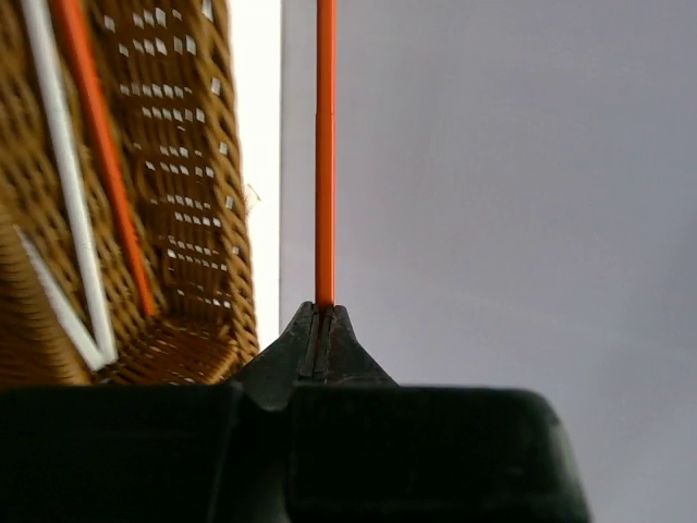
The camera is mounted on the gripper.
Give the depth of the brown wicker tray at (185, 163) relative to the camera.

Approx. 19.3 centimetres

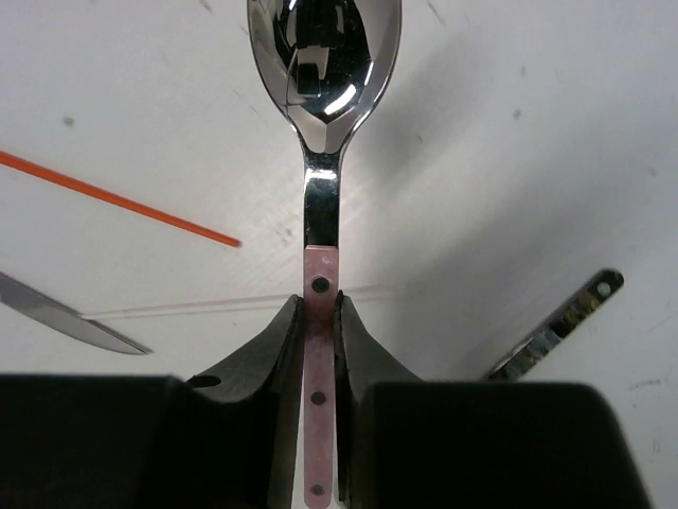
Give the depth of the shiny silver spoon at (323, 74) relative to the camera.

Approx. 11.5 centimetres

